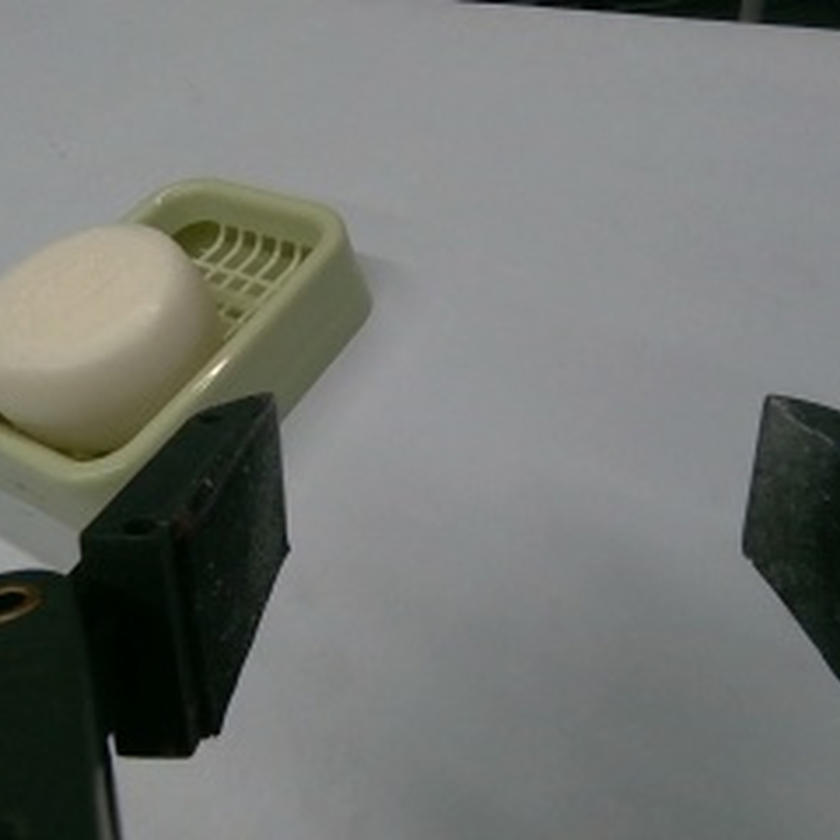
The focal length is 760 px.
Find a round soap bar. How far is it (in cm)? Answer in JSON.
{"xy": [96, 327], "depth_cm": 19.8}
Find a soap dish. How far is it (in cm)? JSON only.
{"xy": [267, 246], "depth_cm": 27.0}
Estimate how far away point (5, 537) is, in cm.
22.5
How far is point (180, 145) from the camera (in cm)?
35.4
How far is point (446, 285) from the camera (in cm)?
26.8
